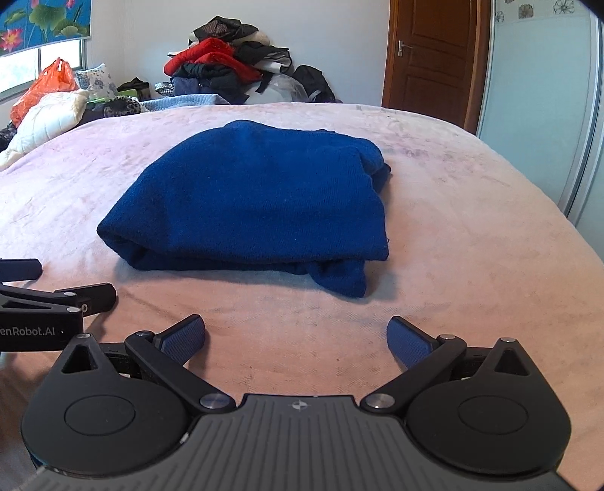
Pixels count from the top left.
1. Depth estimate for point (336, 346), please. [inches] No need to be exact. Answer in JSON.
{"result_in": 5}
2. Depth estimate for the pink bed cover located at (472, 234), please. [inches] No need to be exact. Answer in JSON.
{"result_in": 8}
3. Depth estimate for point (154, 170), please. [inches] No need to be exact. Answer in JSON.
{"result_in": 8}
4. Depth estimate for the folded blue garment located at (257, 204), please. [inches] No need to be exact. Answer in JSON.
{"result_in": 7}
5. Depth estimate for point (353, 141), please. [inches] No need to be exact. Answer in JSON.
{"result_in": 10}
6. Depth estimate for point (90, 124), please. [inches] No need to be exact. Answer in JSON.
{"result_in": 25}
